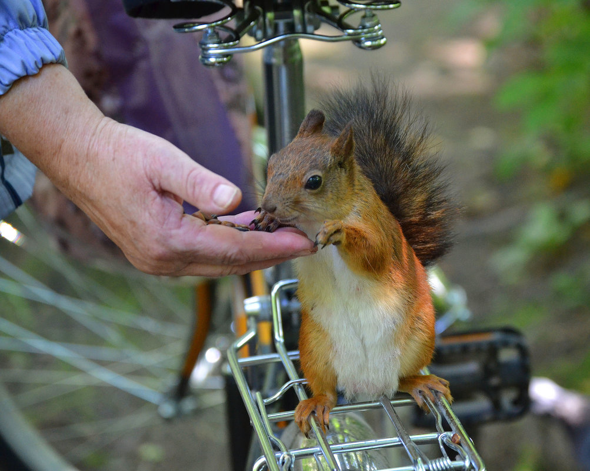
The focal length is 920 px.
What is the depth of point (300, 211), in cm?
57.6
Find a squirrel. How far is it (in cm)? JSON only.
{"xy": [361, 244], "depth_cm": 56.6}
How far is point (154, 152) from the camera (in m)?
0.541
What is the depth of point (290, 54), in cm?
65.0
